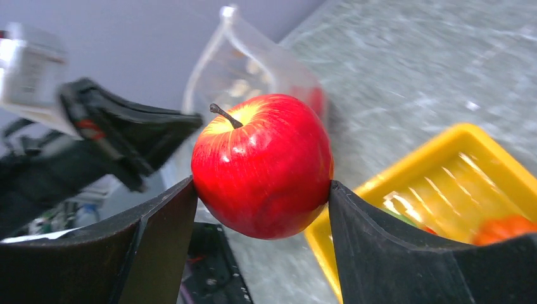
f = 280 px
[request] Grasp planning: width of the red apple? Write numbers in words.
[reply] three inches
